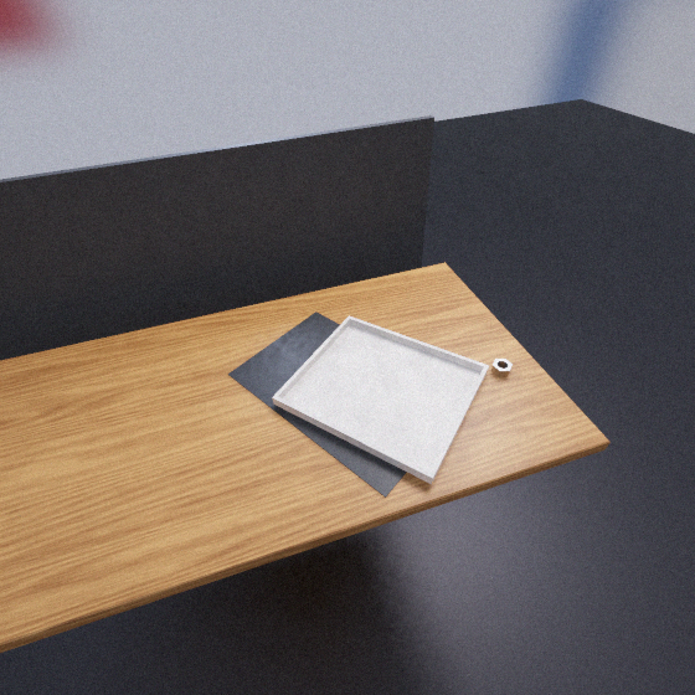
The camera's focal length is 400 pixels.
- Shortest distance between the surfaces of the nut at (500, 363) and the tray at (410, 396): 1.1 centimeters
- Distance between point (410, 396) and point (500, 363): 19.6 centimeters
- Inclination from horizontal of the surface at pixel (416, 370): 0°
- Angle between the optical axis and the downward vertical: 46°
